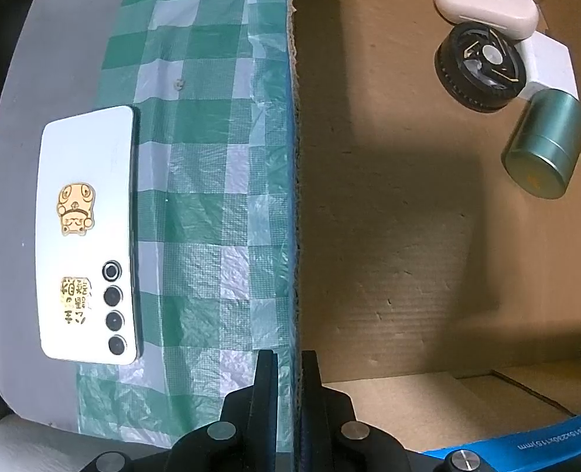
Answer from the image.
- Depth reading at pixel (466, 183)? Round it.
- 8 inches
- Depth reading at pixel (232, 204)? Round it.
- 8 inches
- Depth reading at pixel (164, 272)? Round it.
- 8 inches
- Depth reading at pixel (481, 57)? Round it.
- 7 inches
